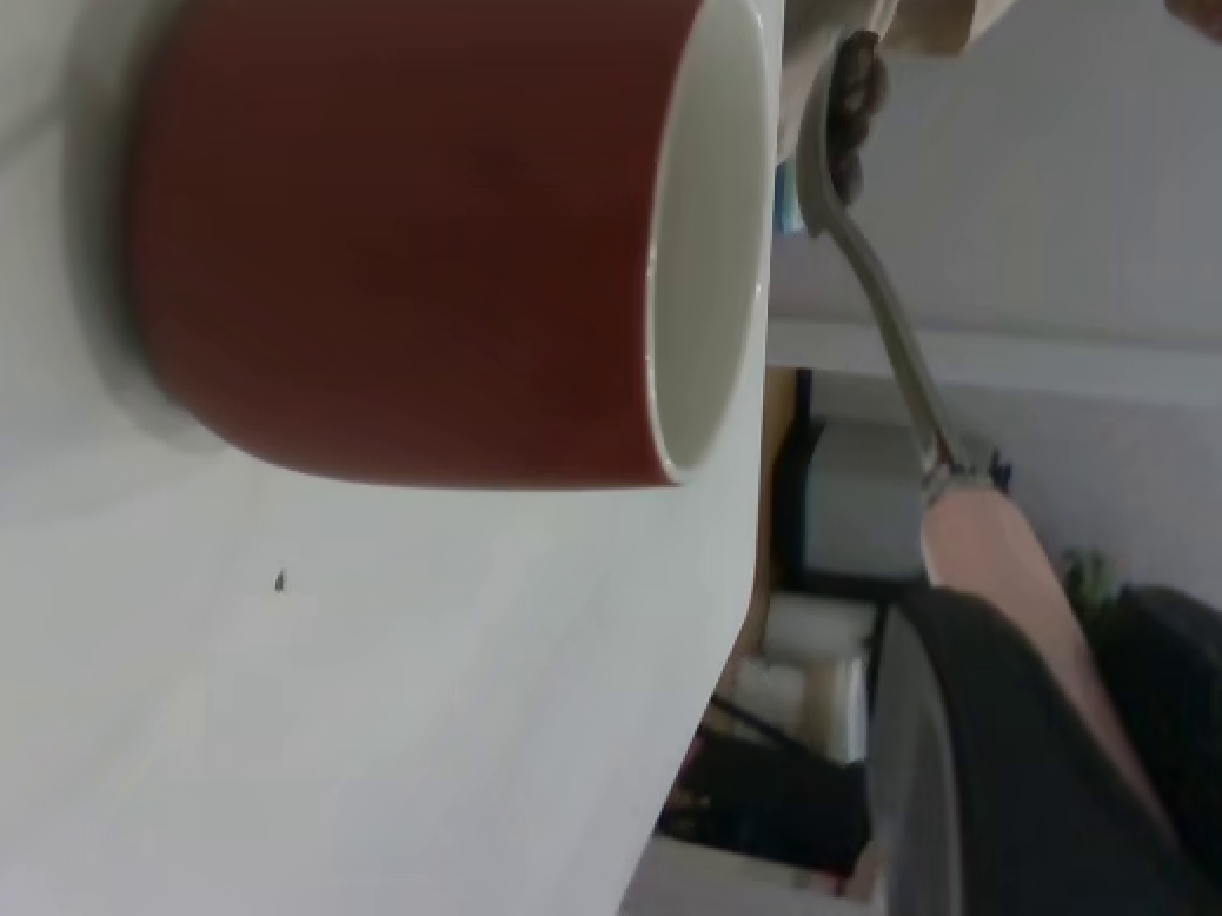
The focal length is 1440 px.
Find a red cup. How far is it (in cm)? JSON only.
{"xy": [424, 210], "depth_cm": 19.6}
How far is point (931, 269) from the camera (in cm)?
138.6
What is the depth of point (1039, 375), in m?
1.368
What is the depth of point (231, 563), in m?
0.270
